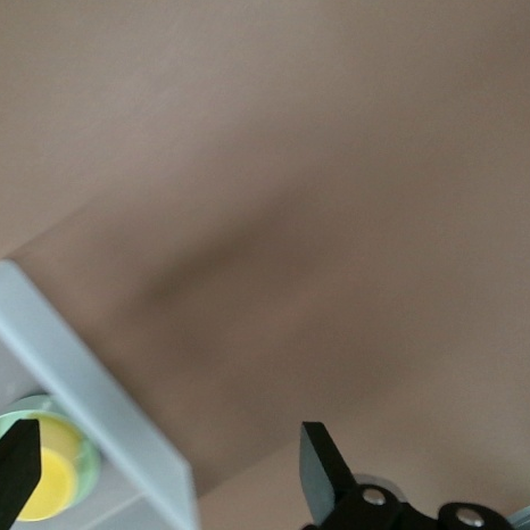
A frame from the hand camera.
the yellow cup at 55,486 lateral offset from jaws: 11.9 cm to the left
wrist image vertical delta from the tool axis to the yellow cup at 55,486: 15.7 cm down
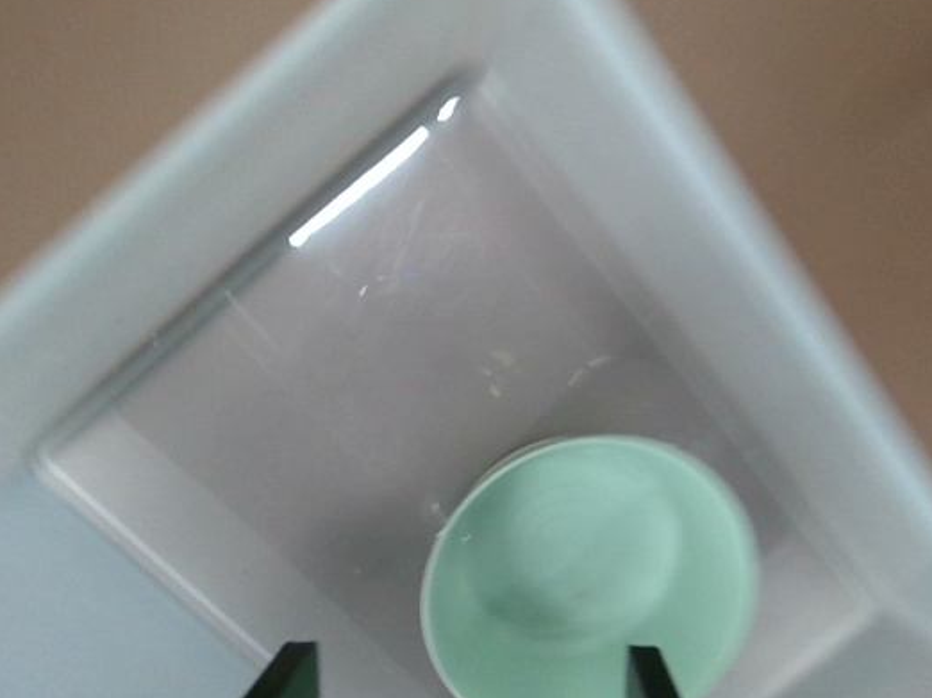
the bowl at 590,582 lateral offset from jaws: 4.1 cm to the right
